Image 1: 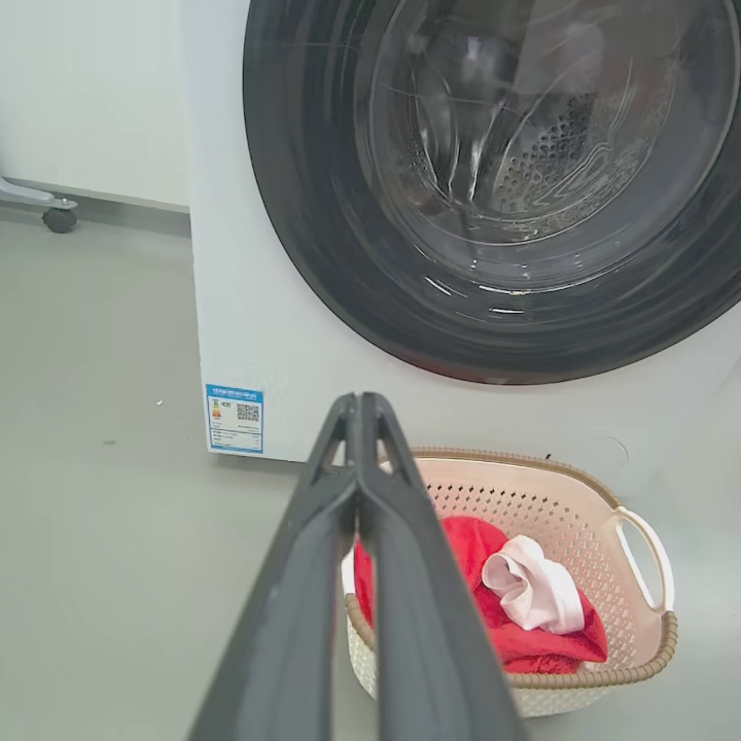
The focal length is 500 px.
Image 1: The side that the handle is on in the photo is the right.
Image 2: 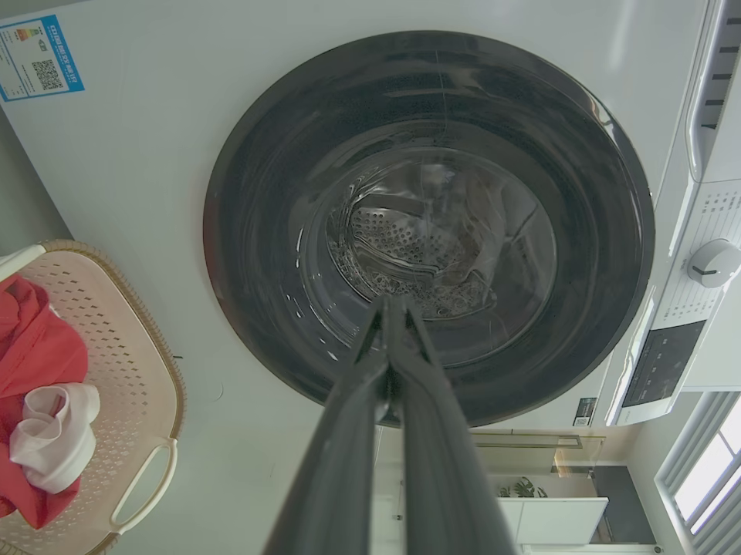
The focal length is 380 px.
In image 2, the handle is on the left.
